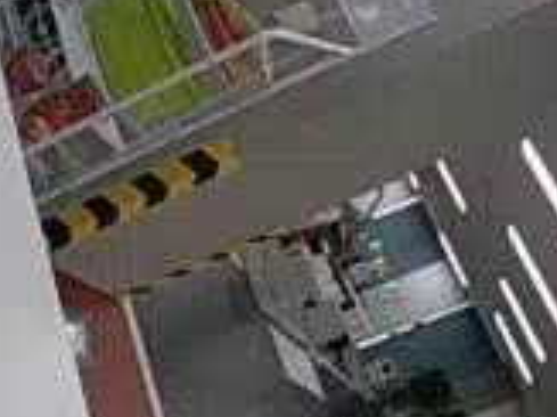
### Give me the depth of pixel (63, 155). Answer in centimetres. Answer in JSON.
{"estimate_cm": 186.8}

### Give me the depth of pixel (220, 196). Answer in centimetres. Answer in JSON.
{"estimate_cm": 270.5}

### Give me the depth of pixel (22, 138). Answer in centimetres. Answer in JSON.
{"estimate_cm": 186.3}

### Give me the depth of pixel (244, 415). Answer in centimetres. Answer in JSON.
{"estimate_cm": 469.3}

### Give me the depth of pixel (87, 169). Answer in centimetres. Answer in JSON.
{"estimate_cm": 195.5}

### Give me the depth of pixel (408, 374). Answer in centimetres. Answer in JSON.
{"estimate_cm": 1098.3}

